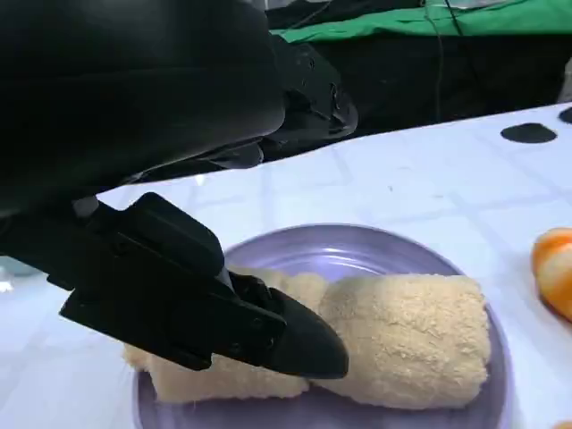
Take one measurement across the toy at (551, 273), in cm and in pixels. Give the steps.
Physical size ≈ 5.0 cm
Endpoints: (551, 230), (551, 309)
Size in pixels = 309 − 230 = 79 px
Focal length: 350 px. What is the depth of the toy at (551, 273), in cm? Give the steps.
Depth = focal length × physical size / size in pixels = 350 × 5.0 / 79 = 22.2 cm
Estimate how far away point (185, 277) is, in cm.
8.8
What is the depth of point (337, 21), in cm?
85.3
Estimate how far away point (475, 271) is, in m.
0.24
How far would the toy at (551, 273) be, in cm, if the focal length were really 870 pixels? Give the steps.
Depth = focal length × physical size / size in pixels = 870 × 5.0 / 79 = 55.1 cm
